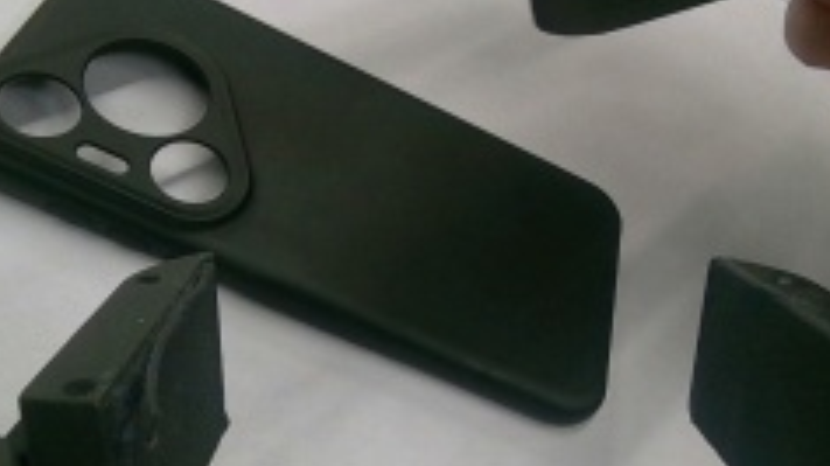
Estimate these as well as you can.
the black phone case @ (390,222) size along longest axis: 162 mm
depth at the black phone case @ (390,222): 189 mm
